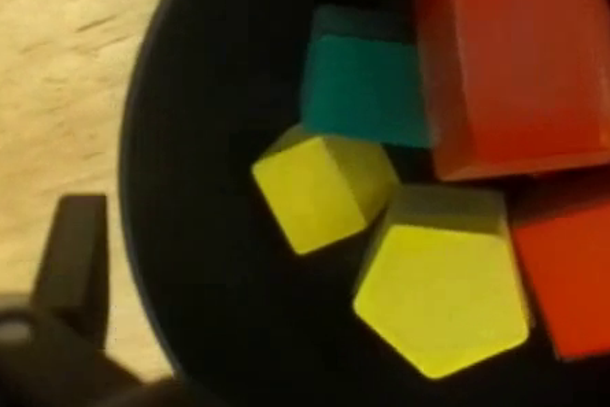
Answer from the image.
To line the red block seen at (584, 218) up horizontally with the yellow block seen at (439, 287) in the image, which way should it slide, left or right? Left
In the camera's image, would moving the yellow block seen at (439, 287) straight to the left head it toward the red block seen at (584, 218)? No
